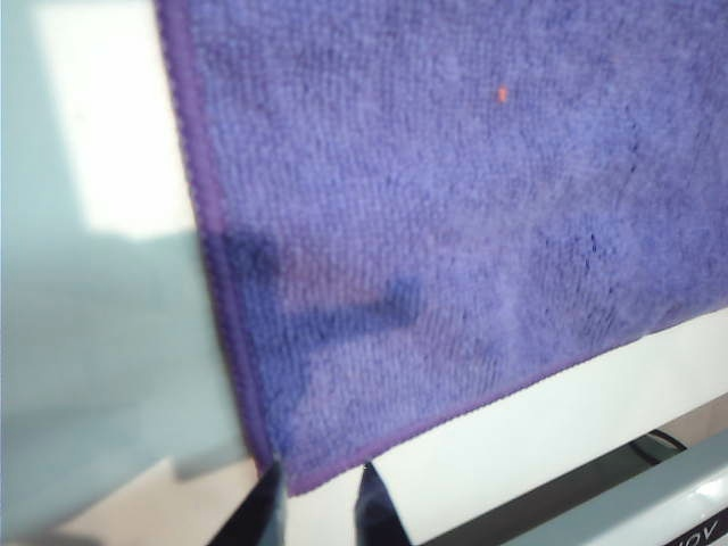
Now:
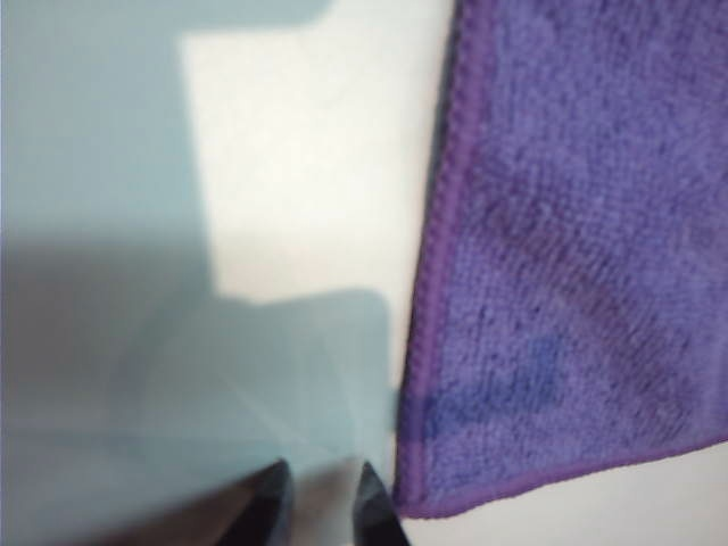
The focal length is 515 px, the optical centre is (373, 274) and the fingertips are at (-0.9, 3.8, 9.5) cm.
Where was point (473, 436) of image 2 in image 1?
[314, 426]
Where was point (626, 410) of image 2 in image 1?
[444, 373]
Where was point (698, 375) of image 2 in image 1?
[489, 335]
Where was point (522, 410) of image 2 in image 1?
[349, 395]
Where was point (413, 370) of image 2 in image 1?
[239, 390]
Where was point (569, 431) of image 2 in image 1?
[399, 401]
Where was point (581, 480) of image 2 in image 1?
[424, 436]
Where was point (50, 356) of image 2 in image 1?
out of view
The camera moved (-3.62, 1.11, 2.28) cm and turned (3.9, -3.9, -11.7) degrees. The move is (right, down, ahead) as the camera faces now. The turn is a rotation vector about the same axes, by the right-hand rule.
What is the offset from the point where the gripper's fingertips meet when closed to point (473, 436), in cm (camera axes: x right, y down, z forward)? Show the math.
Match in image 1: (314, 426)
Lens distortion: small
Corrected for the turn = (314, 426) rotated by (-3.9, 3.9, 11.7) degrees = (315, 451)
Shift in x = 315 - 473 = -158 px
Pixels from centre = 315 - 373 = -58 px
Depth = (focal length × move right - pixels from centre × move ahead) / shift = (515 × (-3.62) - (-58) × 2.28) / (-158) = (-1864.3 - (-132.24)) / (-158) = -1732.06 / (-158) = 11.0 cm
Right of the camera = (x - centre x) × depth / focal length = (473 - 373) × 11.0 / 515 = 2.1 cm
Down from the camera = (y - centre y) × depth / focal length = (436 - 274) × 11.0 / 515 = 3.5 cm
From the fingertips = (right, down, depth) - fingertips = (2.1, 3.5, 11.0) - (-0.9, 3.8, 9.5) = (3.0, -0.3, 1.5) cm
Between the fingers? maybe
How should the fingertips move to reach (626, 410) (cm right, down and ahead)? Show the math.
Match in image 1: (444, 373)
Lens distortion: small
Corrected for the turn = (444, 373) rotated by (-3.9, 3.9, 11.7) degrees = (455, 427)
Shift in x = 455 - 626 = -171 px
Pixels from centre = 455 - 373 = 82 px
Depth = (focal length × move right - pixels from centre × move ahead) / shift = (515 × (-3.62) - 82 × 2.28) / (-171) = (-1864.3 - 186.96) / (-171) = -2051.26 / (-171) = 12.0 cm
Right of the camera = (x - centre x) × depth / focal length = (626 - 373) × 12.0 / 515 = 5.9 cm
Down from the camera = (y - centre y) × depth / focal length = (410 - 274) × 12.0 / 515 = 3.2 cm
From the fingertips = (right, down, depth) - fingertips = (5.9, 3.2, 12.0) - (-0.9, 3.8, 9.5) = (6.8, -0.6, 2.5) cm
Between the fingers? no
